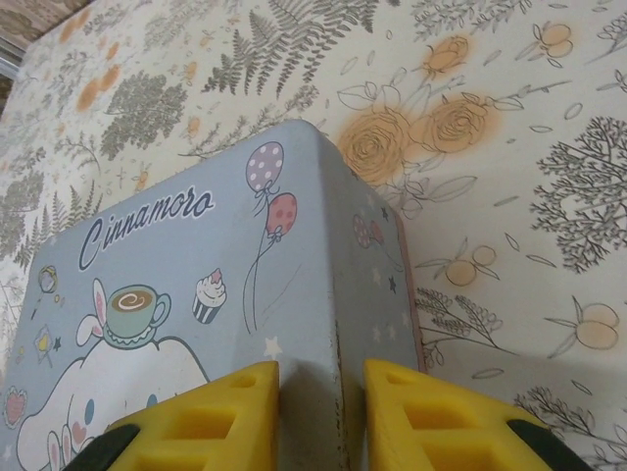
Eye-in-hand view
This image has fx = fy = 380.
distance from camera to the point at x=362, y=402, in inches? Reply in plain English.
That's 3.7 inches.

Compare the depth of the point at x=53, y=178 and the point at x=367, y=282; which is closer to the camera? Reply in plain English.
That would be the point at x=367, y=282.

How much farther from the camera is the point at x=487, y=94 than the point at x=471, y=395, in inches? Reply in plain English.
It's 3.8 inches farther away.

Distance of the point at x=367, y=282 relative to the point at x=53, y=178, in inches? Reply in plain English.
Just about 16.3 inches.

